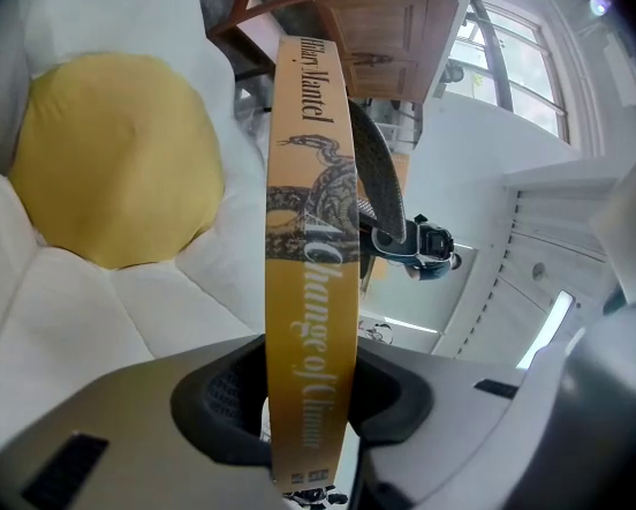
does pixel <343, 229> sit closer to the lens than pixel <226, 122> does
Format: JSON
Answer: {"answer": true}
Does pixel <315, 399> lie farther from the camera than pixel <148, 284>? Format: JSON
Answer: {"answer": false}
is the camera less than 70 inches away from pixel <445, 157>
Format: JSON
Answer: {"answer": false}
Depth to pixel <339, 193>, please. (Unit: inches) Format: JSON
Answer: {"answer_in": 2.8}
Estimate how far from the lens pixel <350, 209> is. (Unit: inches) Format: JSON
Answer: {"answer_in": 2.8}
